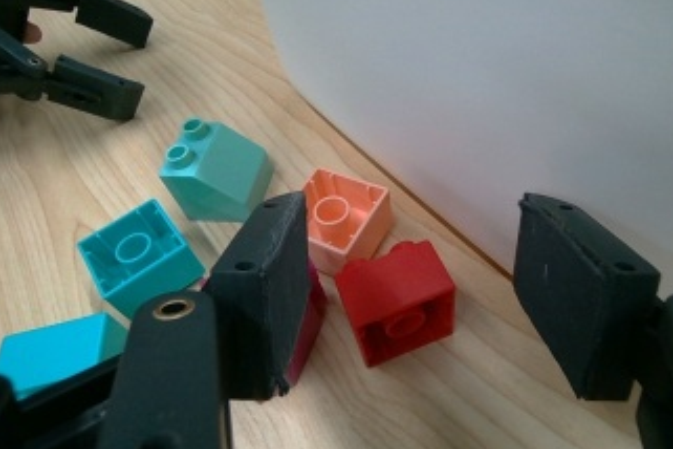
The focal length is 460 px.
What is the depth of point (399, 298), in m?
0.130
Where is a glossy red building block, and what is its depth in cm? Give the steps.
Position in the image: (397, 301)
Edges: (348, 319), (451, 278)
Apparent size = √((451 − 348)² + (319 − 278)²) = 111 px
Physical size ≈ 3.2 cm
Depth = focal length × physical size / apparent size = 460 × 3.2 / 111 = 13.3 cm
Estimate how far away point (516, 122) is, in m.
0.107
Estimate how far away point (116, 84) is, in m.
0.229
